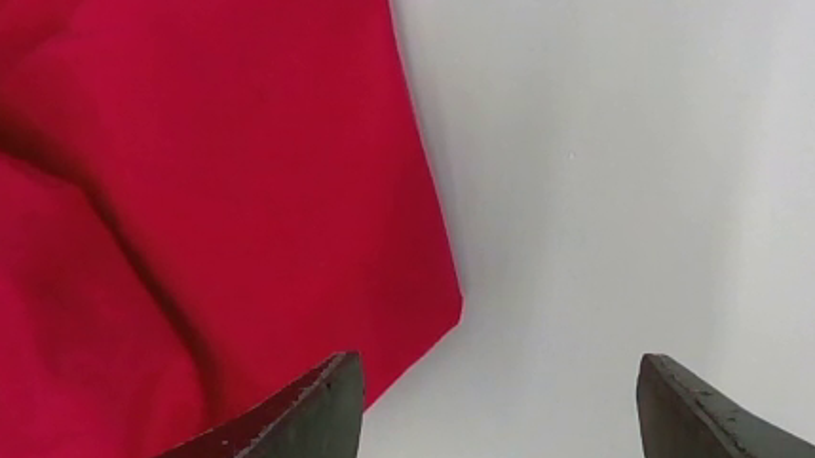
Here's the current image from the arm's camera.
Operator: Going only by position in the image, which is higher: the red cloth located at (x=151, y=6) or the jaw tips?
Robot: the red cloth located at (x=151, y=6)
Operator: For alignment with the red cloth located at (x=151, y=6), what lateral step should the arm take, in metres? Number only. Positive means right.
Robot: -0.115
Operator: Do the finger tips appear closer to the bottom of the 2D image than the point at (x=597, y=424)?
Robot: no
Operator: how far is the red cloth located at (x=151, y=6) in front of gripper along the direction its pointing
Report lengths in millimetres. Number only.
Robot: 144
